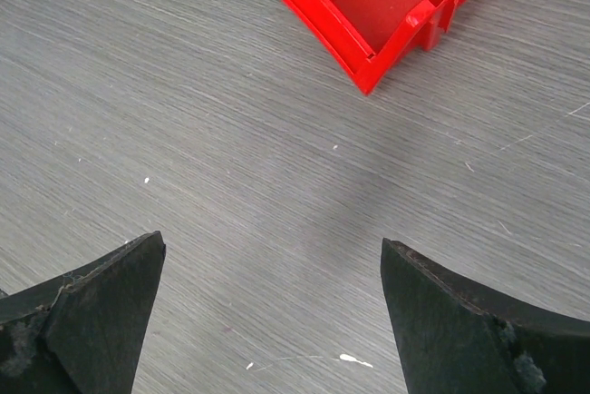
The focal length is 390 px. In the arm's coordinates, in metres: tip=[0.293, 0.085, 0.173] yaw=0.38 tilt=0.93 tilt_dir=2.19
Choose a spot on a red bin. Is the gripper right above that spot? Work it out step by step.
Red bin: pixel (372, 18)
Where the gripper would land: (339, 225)
Gap right in the image ≈ 0.027 m
Gap up in the image ≈ 0.154 m
Image right, in the arm's axes = (cos(yaw), sin(yaw)) = (cos(0.38), sin(0.38)) = (0.929, 0.371)
Image up, in the arm's axes = (-sin(yaw), cos(yaw)) = (-0.371, 0.929)
Move = gap right * image right + gap up * image up = 0.027 * (0.929, 0.371) + 0.154 * (-0.371, 0.929) = (-0.032, 0.153) m
Target = tip + move = (0.293, 0.085) + (-0.032, 0.153) = (0.261, 0.238) m
Length of the move = sqrt((-0.032)^2 + 0.153^2) = 0.156 m
Lined up (within 0.02 m)? 0.156 >= 0.02, so no
